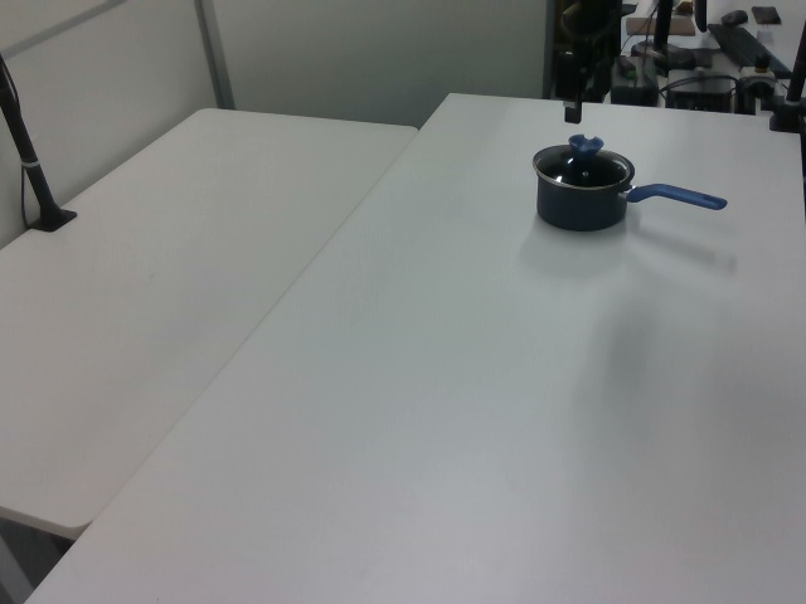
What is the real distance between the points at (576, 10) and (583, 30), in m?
0.026
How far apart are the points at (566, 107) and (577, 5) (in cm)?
12.9
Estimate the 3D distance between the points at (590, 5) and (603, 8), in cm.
1.8
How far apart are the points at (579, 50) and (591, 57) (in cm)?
2.4
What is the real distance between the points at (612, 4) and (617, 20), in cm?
2.8
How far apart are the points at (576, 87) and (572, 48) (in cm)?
5.0
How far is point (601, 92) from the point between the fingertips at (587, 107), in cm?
4.4
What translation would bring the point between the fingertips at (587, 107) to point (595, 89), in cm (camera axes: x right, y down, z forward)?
1.7, -3.2, 2.6
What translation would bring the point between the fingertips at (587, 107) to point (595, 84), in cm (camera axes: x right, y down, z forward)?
1.6, -3.8, 2.2
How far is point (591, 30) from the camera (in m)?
0.957
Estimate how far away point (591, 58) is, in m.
0.989
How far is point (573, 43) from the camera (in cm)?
97.6
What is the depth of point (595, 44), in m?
0.991
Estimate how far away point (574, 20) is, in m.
0.958
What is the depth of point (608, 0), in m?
0.934
